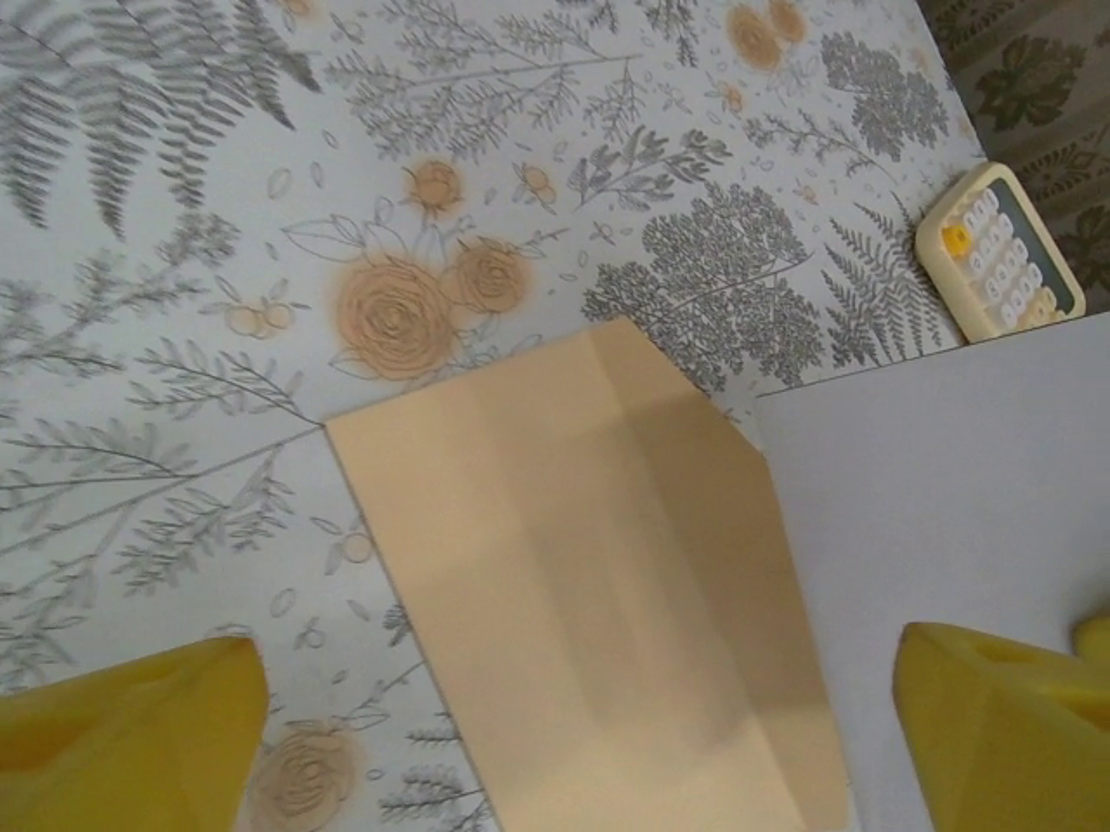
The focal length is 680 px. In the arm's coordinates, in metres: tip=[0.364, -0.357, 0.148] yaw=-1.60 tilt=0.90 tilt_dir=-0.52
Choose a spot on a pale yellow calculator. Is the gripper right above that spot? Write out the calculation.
Pale yellow calculator: at (1001, 250)
Spot straight below the gripper: (350, 649)
Gap right in the image ≈ 0.371 m
Gap up in the image ≈ 0.227 m
Image right, in the arm's axes = (cos(yaw), sin(yaw)) = (cos(-1.60), sin(-1.60)) = (-0.029, -1.000)
Image up, in the arm's axes = (-sin(yaw), cos(yaw)) = (1.000, -0.029)
Move = gap right × image right + gap up × image up = 0.371 × (-0.029, -1.000) + 0.227 × (1.000, -0.029) = (0.216, -0.378) m
New position = tip + move = (0.364, -0.357) + (0.216, -0.378) = (0.580, -0.735) m
Length of the move = √(0.216² + (-0.378)²) = 0.435 m
Lined up (within 0.02 m)? 0.435 ≥ 0.02, so no
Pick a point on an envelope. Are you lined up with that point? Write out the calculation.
Envelope: at (573, 571)
Spot straight below the gripper: (350, 649)
Gap right in the image ≈ 0.075 m
Gap up in the image ≈ 0.025 m
Image right, in the arm's axes = (cos(yaw), sin(yaw)) = (cos(-1.60), sin(-1.60)) = (-0.029, -1.000)
Image up, in the arm's axes = (-sin(yaw), cos(yaw)) = (1.000, -0.029)
Move = gap right × image right + gap up × image up = 0.075 × (-0.029, -1.000) + 0.025 × (1.000, -0.029) = (0.023, -0.076) m
New position = tip + move = (0.364, -0.357) + (0.023, -0.076) = (0.387, -0.433) m
Length of the move = √(0.023² + (-0.076)²) = 0.079 m
Lined up (within 0.02 m)? 0.079 ≥ 0.02, so no
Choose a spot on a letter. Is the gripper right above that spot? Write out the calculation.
Letter: at (937, 503)
Spot straight below the gripper: (350, 649)
Gap right in the image ≈ 0.112 m
Gap up in the image ≈ 0.033 m
Image right, in the arm's axes = (cos(yaw), sin(yaw)) = (cos(-1.60), sin(-1.60)) = (-0.029, -1.000)
Image up, in the arm's axes = (-sin(yaw), cos(yaw)) = (1.000, -0.029)
Move = gap right × image right + gap up × image up = 0.112 × (-0.029, -1.000) + 0.033 × (1.000, -0.029) = (0.030, -0.113) m
New position = tip + move = (0.364, -0.357) + (0.030, -0.113) = (0.394, -0.470) m
Length of the move = √(0.030² + (-0.113)²) = 0.117 m
Lined up (within 0.02 m)? 0.117 ≥ 0.02, so no
